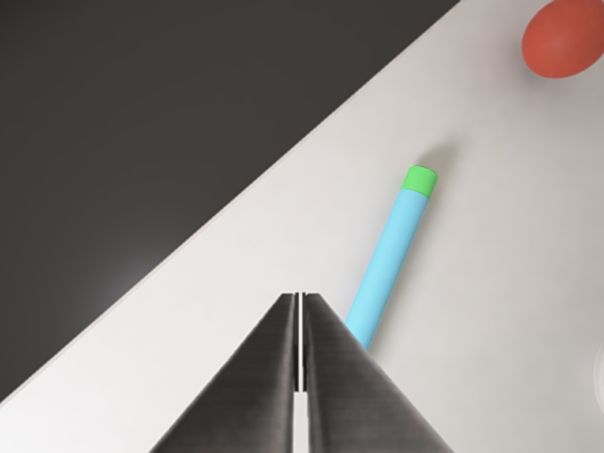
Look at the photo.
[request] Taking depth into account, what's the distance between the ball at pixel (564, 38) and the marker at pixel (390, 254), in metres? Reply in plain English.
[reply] The 3D distance between the ball at pixel (564, 38) and the marker at pixel (390, 254) comes to 0.135m.
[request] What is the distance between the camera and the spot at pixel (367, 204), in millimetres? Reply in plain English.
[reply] The spot at pixel (367, 204) appears at a camera distance of 195mm.
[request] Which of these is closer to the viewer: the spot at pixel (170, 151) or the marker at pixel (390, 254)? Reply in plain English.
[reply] In the comparison between the spot at pixel (170, 151) and the marker at pixel (390, 254), the closer to the camera is the marker at pixel (390, 254).
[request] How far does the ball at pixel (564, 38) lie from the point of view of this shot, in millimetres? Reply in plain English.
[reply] The distance between the lens and the ball at pixel (564, 38) is 182mm.
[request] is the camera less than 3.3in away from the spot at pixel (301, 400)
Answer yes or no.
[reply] No
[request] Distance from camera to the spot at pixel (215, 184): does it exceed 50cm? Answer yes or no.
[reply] Yes
